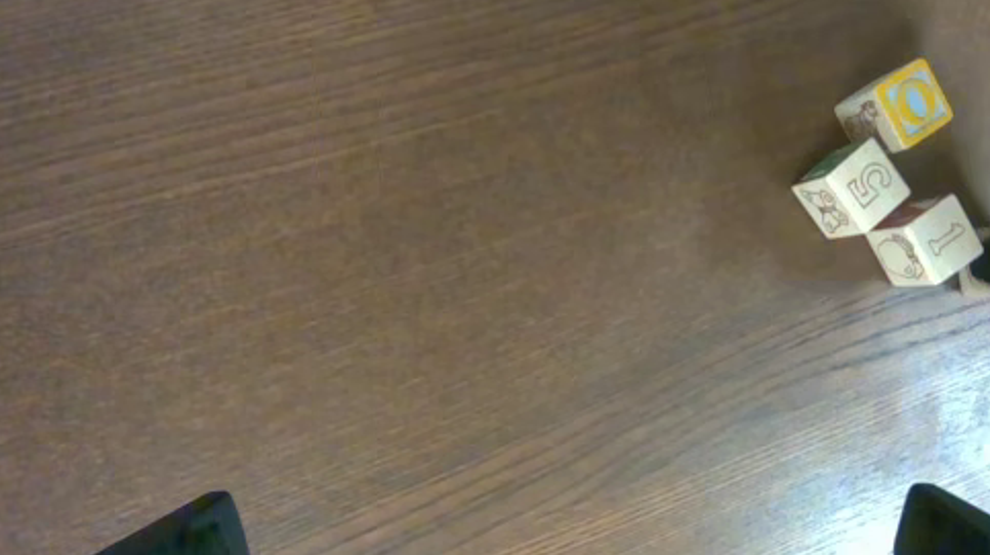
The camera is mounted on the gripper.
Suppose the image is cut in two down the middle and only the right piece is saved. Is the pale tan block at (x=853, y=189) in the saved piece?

yes

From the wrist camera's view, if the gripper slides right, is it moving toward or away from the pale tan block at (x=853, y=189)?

toward

